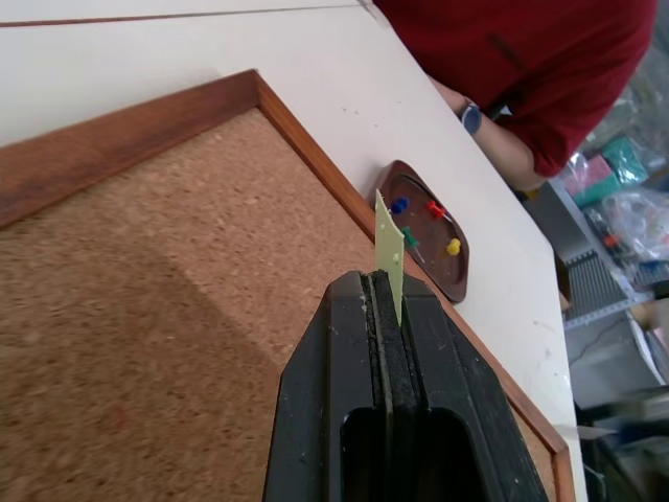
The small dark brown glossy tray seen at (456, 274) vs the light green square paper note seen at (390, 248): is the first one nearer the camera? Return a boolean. False
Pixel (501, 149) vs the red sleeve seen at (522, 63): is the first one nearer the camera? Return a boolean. False
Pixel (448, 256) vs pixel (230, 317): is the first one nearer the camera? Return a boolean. False
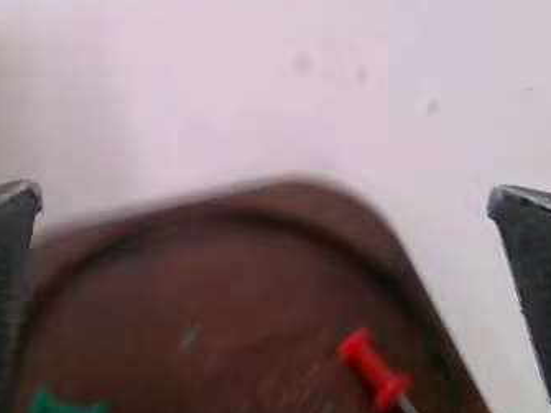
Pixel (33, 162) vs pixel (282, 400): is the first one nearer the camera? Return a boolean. False
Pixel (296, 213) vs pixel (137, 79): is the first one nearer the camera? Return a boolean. True
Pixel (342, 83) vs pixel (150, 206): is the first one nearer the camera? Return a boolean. False
